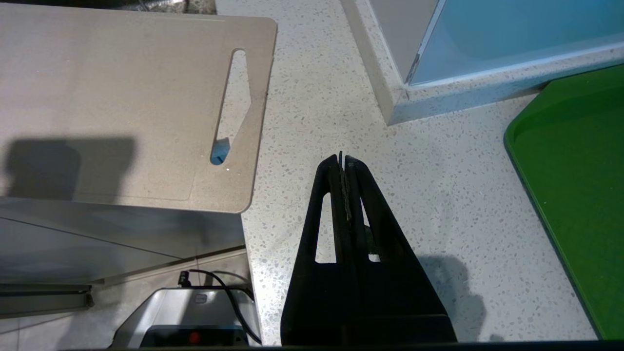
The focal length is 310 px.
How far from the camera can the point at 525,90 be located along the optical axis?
0.315m

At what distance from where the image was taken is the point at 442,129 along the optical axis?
32.1 centimetres

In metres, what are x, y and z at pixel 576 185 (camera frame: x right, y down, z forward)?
(0.252, 0.008, 0.299)

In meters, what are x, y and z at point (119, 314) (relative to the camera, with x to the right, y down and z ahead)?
(-0.687, 0.488, 1.104)

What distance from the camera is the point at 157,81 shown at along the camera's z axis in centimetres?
35.2

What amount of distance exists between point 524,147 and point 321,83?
216 mm

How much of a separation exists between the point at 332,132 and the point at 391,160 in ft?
0.214

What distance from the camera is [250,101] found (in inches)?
13.40

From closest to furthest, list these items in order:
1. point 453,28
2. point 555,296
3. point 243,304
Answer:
point 453,28 < point 555,296 < point 243,304

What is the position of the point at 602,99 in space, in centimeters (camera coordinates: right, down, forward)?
(28.1, -7.5, 30.3)

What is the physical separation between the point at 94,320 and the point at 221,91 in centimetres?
117.3

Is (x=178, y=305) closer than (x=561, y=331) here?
No

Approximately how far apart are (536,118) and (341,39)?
21.5 cm

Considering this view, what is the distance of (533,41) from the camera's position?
264mm

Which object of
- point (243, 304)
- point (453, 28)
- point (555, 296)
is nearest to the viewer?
point (453, 28)

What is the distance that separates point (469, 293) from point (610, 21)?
0.258 meters

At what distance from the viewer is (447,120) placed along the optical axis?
0.324 metres

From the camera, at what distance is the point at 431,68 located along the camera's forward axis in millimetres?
265

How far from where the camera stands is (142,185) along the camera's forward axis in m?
0.313

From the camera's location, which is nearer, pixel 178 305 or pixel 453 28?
pixel 453 28

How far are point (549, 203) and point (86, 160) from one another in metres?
0.460

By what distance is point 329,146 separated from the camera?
31.7cm

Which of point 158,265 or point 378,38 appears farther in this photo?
point 158,265
